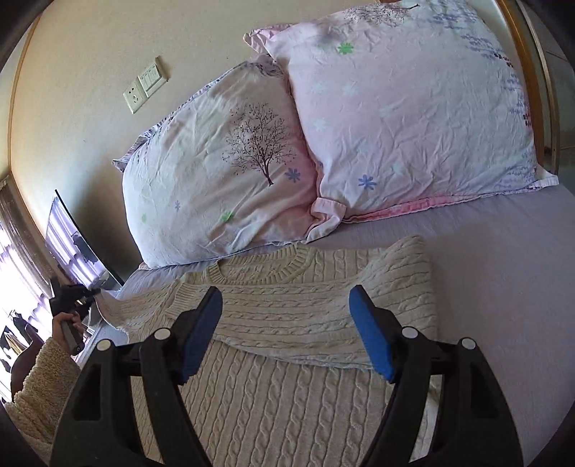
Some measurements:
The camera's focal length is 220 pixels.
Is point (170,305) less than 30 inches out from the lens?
yes

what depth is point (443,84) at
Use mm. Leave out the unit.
173

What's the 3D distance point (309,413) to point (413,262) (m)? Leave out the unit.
0.173

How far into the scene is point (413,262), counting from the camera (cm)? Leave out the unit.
19.4

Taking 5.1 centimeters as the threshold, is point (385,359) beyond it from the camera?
yes

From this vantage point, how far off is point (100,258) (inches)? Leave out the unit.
28.8

